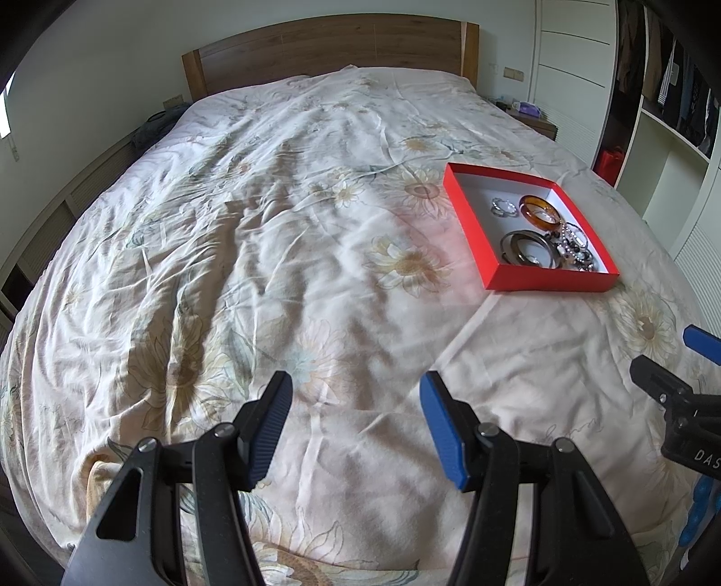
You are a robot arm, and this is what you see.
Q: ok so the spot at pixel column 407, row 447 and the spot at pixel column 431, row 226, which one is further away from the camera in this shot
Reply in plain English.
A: The more distant is the spot at pixel column 431, row 226.
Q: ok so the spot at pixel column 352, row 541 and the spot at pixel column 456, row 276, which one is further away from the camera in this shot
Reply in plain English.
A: The more distant is the spot at pixel column 456, row 276.
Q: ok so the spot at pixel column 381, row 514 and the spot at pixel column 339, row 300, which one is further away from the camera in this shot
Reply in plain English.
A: The more distant is the spot at pixel column 339, row 300.
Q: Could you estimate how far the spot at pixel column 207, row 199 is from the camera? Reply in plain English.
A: About 404 millimeters from the camera.
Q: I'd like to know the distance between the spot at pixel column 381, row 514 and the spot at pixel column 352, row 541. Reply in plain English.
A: It's about 27 millimeters.
